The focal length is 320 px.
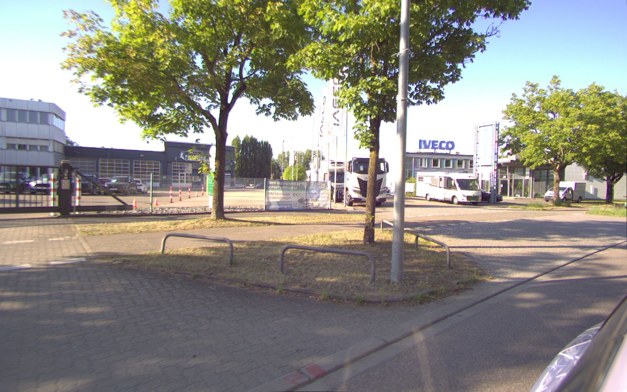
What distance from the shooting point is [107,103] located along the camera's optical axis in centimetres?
881

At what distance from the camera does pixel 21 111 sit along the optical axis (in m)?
44.3

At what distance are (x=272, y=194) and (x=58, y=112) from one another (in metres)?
49.2

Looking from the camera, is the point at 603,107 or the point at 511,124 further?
the point at 511,124

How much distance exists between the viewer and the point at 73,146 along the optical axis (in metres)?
52.2

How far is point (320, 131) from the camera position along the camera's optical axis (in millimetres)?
25849

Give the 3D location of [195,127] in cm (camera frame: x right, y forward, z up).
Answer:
(-359, 1018, 194)

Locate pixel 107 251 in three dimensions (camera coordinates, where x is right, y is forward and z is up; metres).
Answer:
(-3.90, 6.27, -1.11)

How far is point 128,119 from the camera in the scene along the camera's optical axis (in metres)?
10.2

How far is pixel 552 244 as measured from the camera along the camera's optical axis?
902 cm

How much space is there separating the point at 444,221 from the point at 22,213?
621 inches

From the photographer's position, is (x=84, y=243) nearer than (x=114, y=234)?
Yes

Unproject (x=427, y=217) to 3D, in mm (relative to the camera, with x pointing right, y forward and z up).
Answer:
(5409, 14808, -1119)

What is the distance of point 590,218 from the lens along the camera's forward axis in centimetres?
1740

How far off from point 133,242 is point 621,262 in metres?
10.6

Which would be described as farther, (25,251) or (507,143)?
(507,143)

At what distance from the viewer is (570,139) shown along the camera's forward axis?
2392 cm

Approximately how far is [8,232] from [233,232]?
5.29m

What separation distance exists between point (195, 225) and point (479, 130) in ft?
102

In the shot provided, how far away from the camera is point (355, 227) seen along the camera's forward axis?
34.8ft

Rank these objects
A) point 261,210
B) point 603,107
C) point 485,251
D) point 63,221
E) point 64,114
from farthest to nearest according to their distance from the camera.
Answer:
point 64,114 > point 603,107 > point 261,210 > point 63,221 > point 485,251

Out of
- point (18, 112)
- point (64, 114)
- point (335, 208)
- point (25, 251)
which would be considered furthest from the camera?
point (64, 114)

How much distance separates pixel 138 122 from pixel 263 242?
6244 mm
